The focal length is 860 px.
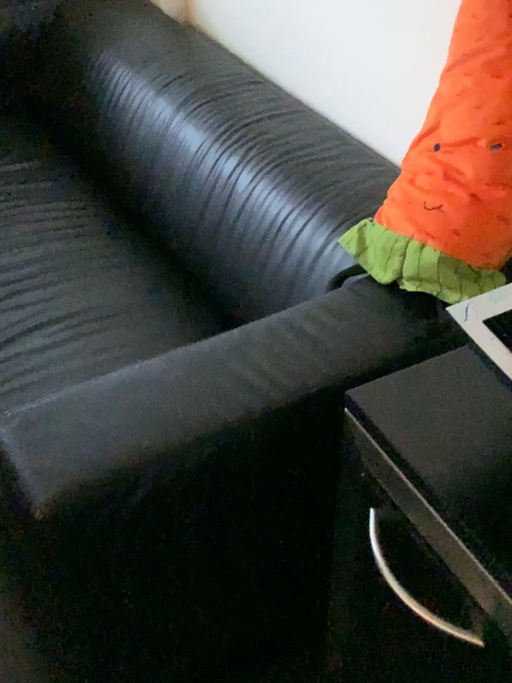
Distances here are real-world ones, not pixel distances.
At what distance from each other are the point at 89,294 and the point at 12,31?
96cm

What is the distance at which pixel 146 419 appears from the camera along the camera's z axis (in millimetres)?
1085

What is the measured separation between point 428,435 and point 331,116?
1.17 m

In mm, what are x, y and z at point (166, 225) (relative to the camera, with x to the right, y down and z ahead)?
(-192, -247, 1823)

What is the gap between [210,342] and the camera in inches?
48.4

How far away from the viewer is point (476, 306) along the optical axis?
692mm

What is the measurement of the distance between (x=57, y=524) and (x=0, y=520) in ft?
1.42

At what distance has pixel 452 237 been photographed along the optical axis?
3.95 feet

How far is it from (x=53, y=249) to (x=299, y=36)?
68 centimetres

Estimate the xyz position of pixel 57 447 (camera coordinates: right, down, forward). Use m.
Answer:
(-0.24, 0.13, 1.05)

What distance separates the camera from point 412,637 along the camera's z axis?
789 mm

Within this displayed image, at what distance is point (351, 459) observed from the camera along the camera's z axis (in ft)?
3.02

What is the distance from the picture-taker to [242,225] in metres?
1.60

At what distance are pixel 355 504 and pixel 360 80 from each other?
1.00 m

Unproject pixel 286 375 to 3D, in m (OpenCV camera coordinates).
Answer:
(0.04, 0.04, 1.14)

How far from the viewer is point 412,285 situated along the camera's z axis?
1.25m

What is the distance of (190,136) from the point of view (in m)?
1.75
